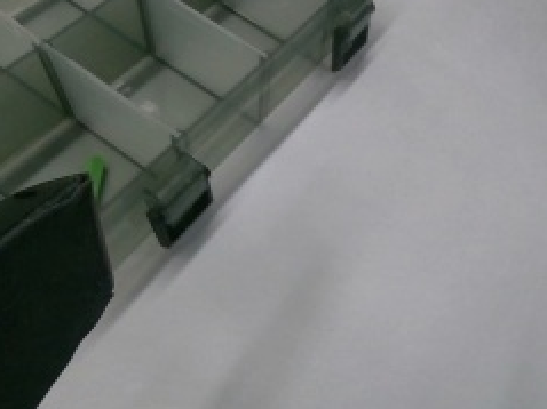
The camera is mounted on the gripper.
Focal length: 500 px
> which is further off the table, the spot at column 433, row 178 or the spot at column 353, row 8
the spot at column 353, row 8
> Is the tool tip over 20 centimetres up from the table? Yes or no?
no
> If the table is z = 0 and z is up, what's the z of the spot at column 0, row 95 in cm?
~3.1 centimetres
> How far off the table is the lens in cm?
~17.9 centimetres
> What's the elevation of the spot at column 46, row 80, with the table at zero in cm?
~2.5 centimetres
